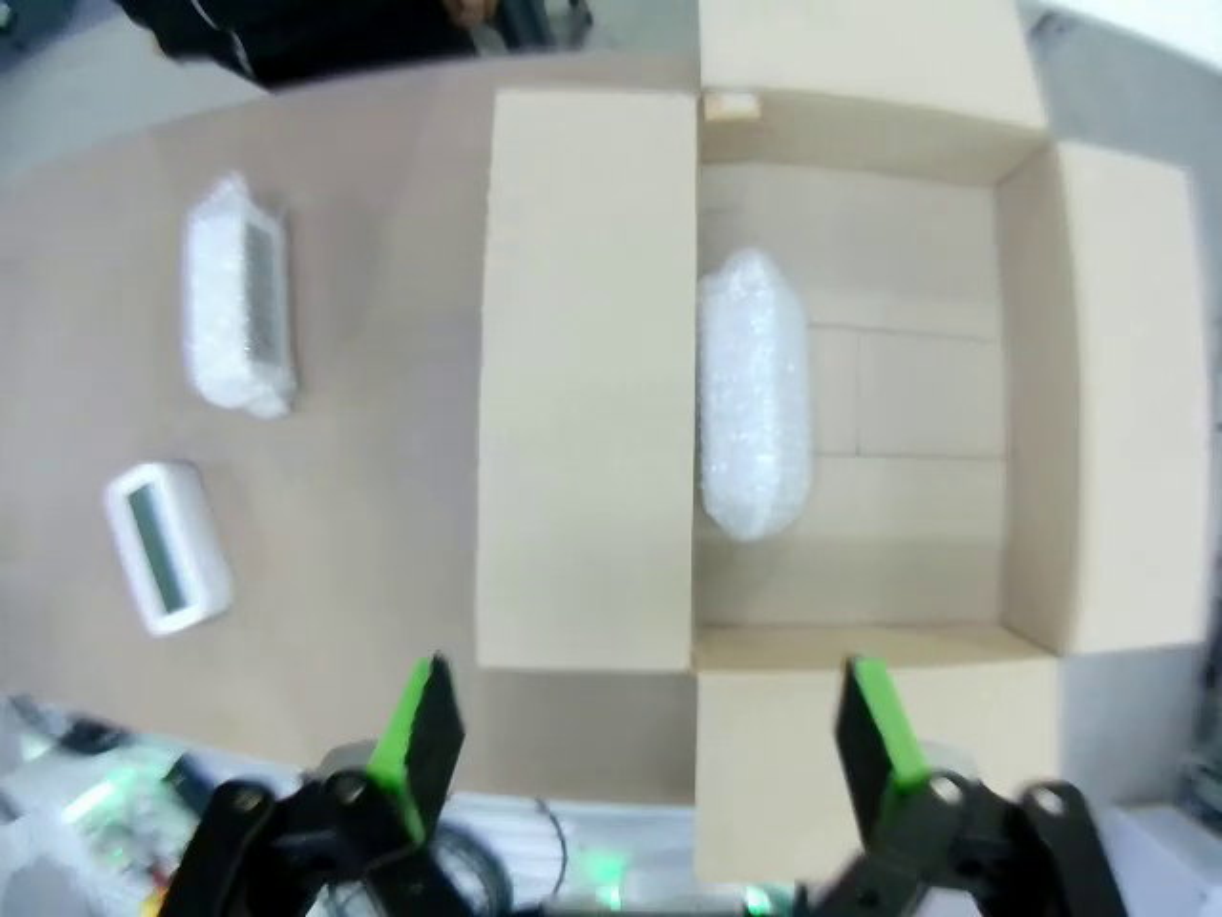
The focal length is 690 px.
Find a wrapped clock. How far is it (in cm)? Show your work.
Pixel: (755, 400)
Endpoints: (756, 251), (756, 539)
Size in the image = 539 - 251 = 288 px
True size ≈ 17.7 cm
Depth = focal length * true size / size in the image = 690 * 17.7 / 288 = 42.4 cm
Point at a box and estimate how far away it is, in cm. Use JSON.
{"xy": [1070, 383], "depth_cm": 38.1}
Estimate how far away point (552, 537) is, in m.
0.379
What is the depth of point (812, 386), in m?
0.480
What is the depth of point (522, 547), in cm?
37.8
